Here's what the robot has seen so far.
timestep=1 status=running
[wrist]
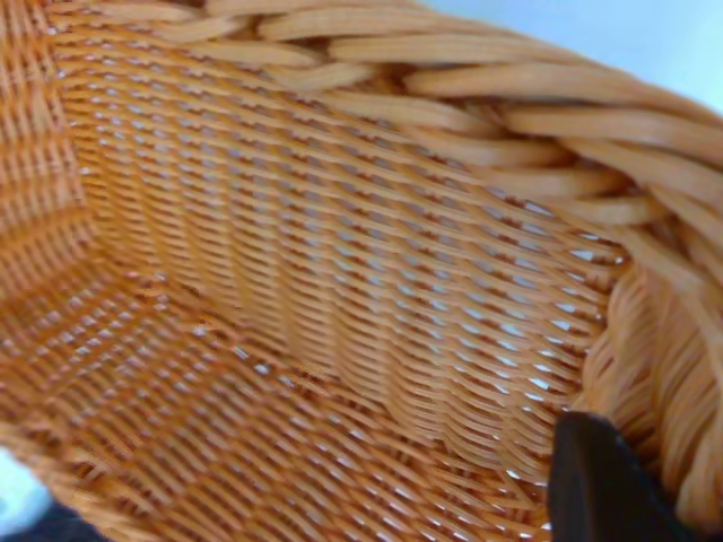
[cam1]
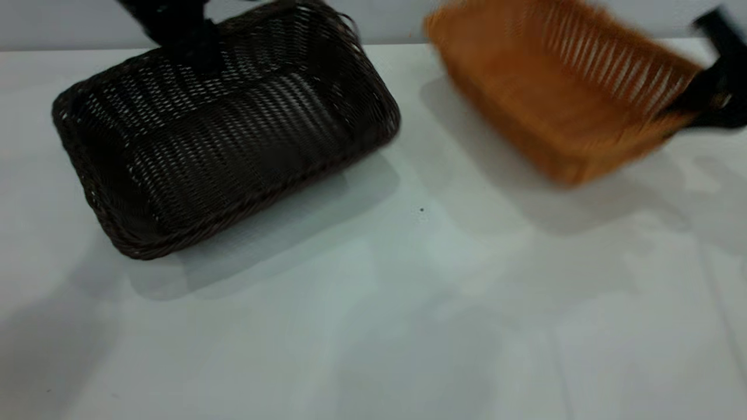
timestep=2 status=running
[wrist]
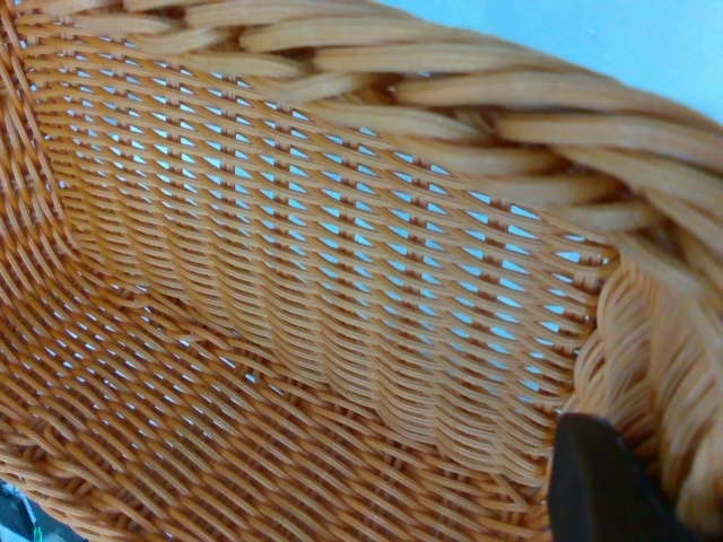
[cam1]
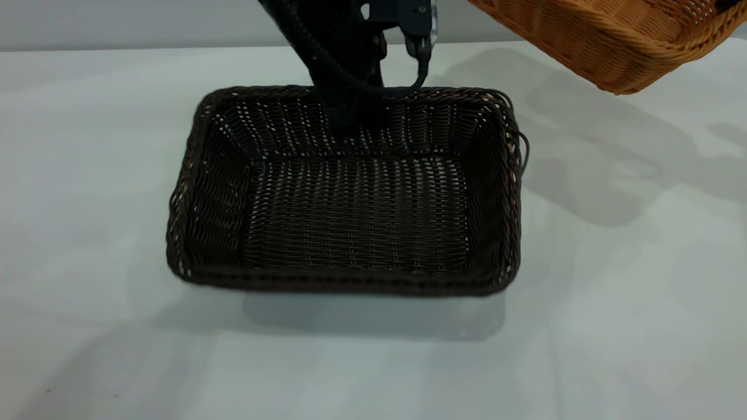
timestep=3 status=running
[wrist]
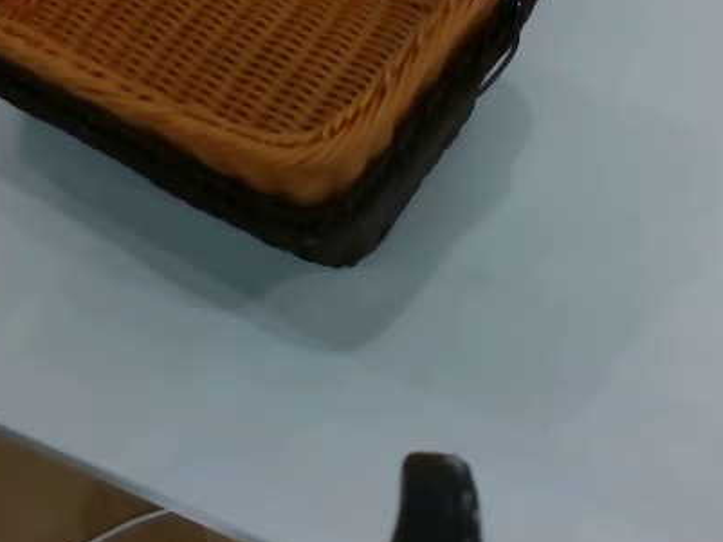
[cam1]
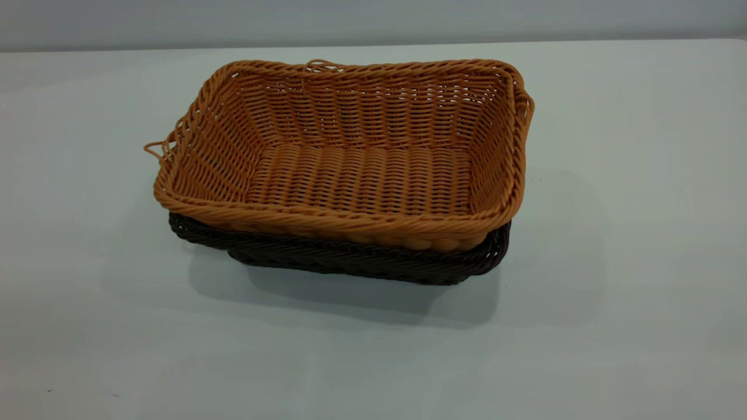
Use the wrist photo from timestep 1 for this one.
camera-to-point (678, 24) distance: 0.183 m
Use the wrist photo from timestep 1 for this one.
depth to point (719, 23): 0.179 m
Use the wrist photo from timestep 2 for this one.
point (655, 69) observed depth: 0.288 m
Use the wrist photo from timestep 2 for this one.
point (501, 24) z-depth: 0.330 m
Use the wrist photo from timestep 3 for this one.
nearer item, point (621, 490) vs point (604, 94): Point (621, 490)
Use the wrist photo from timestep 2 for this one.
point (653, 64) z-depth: 0.288 m
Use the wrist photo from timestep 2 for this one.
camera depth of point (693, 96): 0.282 m
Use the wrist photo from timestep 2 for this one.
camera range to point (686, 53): 0.280 m
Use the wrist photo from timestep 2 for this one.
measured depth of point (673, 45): 0.281 m
